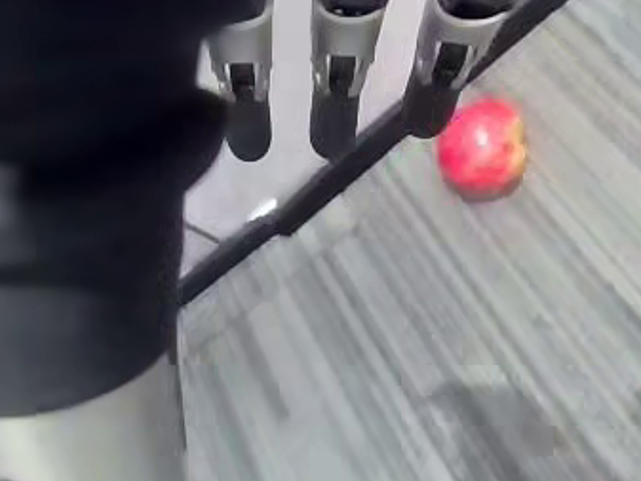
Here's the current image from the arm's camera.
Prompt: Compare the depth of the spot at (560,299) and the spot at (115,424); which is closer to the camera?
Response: spot at (115,424)

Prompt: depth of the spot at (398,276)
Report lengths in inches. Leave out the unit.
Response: 29.3

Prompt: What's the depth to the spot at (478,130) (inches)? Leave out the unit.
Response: 27.5

